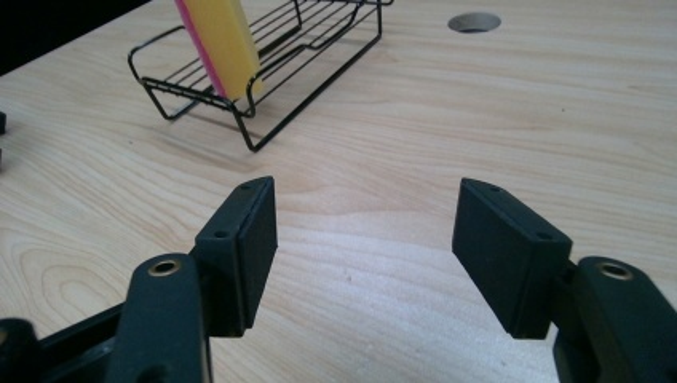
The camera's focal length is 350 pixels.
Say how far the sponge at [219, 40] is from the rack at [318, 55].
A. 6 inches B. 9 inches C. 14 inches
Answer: A
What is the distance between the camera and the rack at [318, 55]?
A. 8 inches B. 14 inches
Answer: B
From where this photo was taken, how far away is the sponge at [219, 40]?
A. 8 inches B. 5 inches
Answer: A
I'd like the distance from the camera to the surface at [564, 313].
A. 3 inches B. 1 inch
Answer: A
